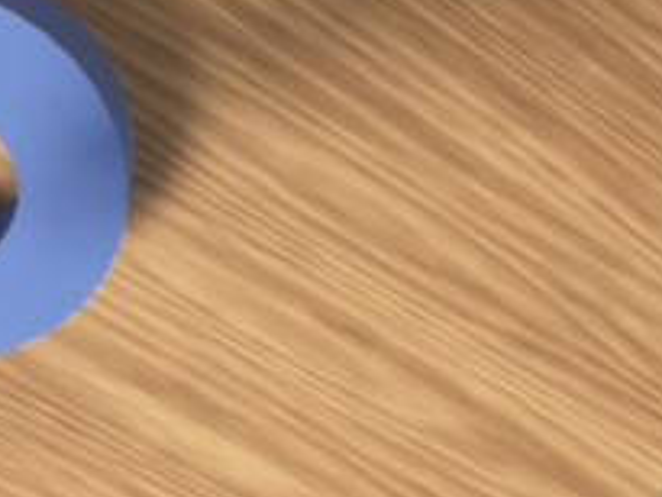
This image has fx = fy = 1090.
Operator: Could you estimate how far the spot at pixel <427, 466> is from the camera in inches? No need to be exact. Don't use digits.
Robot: Nine inches.
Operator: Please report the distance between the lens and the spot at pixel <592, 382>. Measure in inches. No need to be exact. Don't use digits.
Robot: Nine inches.
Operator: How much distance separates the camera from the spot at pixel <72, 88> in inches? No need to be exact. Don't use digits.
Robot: Seven inches.
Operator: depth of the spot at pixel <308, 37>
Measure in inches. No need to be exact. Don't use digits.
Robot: Seven inches.
